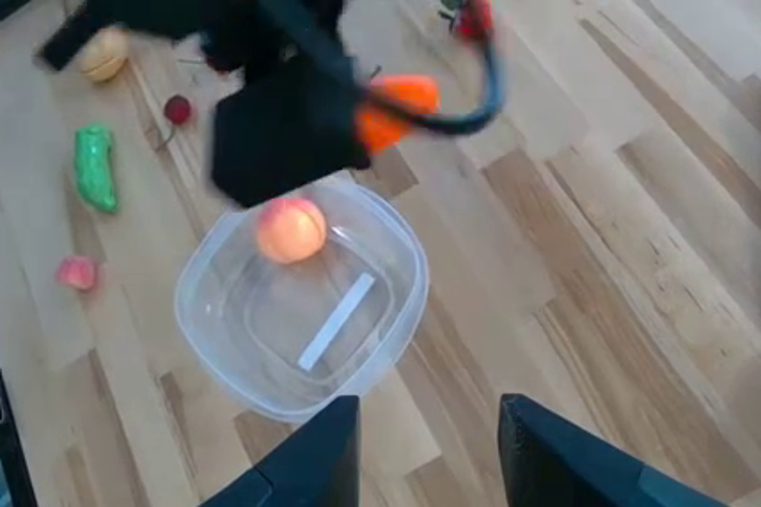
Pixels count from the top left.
Q1. Scanning the photo from top to bottom, do you reach the carrot at (398, 110) before the tupperware at (304, 309)?
(1) no
(2) yes
A1. 2

Q2. If the camera moved only as far as the carrot at (398, 110) is away, would it still fall short of the tupperware at (304, 309)?
(1) no
(2) yes
A2. 2

